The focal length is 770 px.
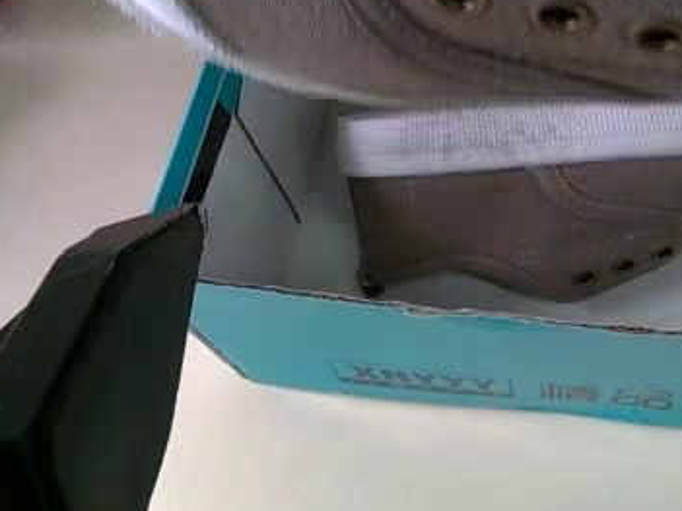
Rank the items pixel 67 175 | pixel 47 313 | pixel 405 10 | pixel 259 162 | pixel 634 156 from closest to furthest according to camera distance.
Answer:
pixel 47 313, pixel 405 10, pixel 634 156, pixel 259 162, pixel 67 175

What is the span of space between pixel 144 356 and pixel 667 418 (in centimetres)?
17.8

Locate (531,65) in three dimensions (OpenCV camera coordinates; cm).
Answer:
(2.6, -2.6, 10.2)

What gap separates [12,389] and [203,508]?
203 millimetres

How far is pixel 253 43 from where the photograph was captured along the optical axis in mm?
112

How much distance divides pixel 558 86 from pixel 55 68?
328 mm

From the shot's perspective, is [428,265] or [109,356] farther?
[428,265]

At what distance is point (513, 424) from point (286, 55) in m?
0.164

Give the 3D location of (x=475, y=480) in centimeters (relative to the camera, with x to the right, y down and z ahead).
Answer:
(4.1, 6.8, 23.5)

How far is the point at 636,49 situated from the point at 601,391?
134mm

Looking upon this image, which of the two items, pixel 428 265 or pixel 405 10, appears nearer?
pixel 405 10

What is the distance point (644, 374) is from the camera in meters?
0.188

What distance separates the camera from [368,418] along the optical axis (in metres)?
0.255

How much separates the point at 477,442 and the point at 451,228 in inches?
2.70

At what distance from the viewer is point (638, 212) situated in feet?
0.677

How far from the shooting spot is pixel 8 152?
35.9cm

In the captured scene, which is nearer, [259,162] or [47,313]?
[47,313]

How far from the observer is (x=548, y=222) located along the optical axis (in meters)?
0.214

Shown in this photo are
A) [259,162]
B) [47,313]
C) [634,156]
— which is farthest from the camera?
[259,162]

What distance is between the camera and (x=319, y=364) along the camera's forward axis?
0.234 m

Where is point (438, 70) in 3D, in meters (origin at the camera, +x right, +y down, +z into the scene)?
(0.014, -0.026, 0.105)

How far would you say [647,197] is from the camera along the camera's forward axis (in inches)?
8.07

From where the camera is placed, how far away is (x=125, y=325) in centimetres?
8.0
